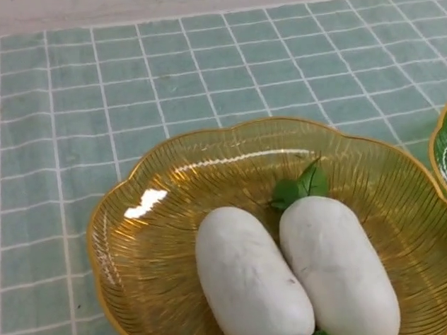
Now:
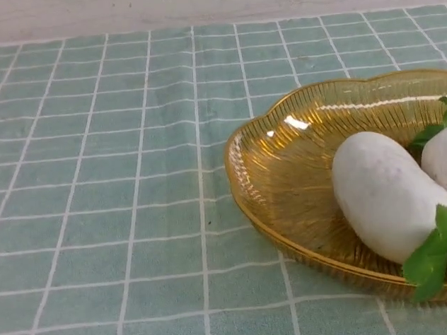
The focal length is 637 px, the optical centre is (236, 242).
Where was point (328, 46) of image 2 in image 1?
[190, 61]
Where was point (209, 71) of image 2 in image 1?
[66, 96]
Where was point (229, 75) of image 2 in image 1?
[89, 102]
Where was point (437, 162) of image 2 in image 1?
[292, 245]
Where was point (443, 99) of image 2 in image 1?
[299, 155]
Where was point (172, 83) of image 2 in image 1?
[28, 115]
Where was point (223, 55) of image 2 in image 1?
[81, 72]
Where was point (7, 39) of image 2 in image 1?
out of view
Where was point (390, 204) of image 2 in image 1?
[250, 313]
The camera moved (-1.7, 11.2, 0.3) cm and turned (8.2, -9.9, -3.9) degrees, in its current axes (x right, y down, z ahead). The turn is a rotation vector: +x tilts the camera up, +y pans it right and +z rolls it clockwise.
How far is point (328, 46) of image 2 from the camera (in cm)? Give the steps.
Same point in image 1: (190, 61)
Lens distortion: small
Without the rotation = (190, 61) rotated by (-8.2, 9.9, 3.9) degrees = (309, 157)
Disparity in y = 157 − 46 = 111 px
Pixels from centre = 157 − 242 = -85 px
Depth = (focal length × move down − pixels from centre × move ahead) / disparity = (637 × 11.2 − (-85) × 0.3) / 111 = (7134.4 − (-25.5)) / 111 = 7159.9 / 111 = 64.5 cm
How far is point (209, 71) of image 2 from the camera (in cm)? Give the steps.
Same point in image 1: (66, 96)
Lens distortion: small
Without the rotation = (66, 96) rotated by (-8.2, 9.9, 3.9) degrees = (189, 186)
Disparity in y = 186 − 71 = 115 px
Pixels from centre = 186 − 242 = -56 px
Depth = (focal length × move down − pixels from centre × move ahead) / disparity = (637 × 11.2 − (-56) × 0.3) / 115 = (7134.4 − (-16.8)) / 115 = 7151.2 / 115 = 62.2 cm
